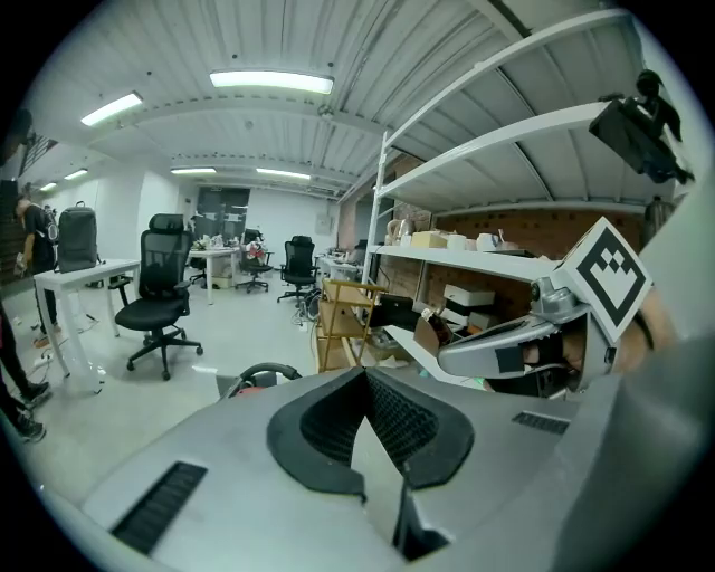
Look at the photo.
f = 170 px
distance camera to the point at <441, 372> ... 56 cm
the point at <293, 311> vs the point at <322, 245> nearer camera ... The point at <293, 311>
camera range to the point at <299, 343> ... 159 cm
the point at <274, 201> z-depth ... 451 cm
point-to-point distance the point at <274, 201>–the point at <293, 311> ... 400 cm
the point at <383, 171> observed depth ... 116 cm
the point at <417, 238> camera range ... 83 cm
